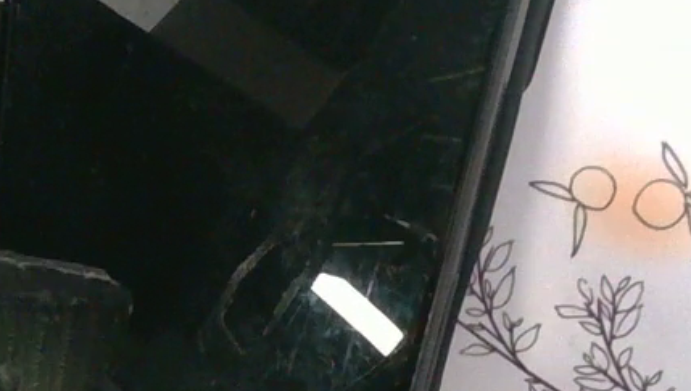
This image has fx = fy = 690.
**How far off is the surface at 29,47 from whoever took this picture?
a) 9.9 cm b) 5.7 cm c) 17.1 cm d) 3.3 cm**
a)

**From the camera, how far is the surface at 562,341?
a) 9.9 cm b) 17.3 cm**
a)

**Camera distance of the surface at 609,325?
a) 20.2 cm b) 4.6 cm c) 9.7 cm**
c)

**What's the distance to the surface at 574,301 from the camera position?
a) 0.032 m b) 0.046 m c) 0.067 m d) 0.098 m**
d)

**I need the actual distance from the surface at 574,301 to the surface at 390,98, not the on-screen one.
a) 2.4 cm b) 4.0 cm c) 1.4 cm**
b)

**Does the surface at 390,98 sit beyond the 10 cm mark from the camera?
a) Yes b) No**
b)

